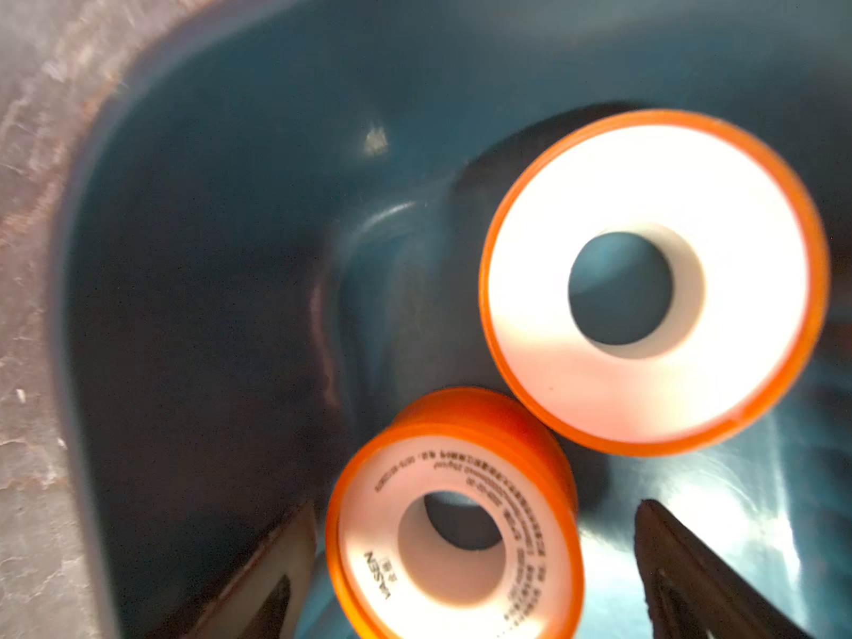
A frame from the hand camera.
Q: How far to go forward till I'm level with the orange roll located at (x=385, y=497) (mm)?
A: 6 millimeters
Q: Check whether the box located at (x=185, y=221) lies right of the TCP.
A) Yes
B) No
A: B)
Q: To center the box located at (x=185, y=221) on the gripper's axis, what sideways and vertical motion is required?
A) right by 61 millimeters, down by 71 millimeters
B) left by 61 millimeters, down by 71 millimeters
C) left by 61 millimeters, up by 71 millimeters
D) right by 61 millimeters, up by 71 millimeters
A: C)
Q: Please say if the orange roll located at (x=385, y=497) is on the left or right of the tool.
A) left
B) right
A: A)
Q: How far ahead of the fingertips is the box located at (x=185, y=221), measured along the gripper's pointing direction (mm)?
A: 15 millimeters
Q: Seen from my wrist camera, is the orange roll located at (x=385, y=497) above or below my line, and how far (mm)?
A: 1 millimeter up
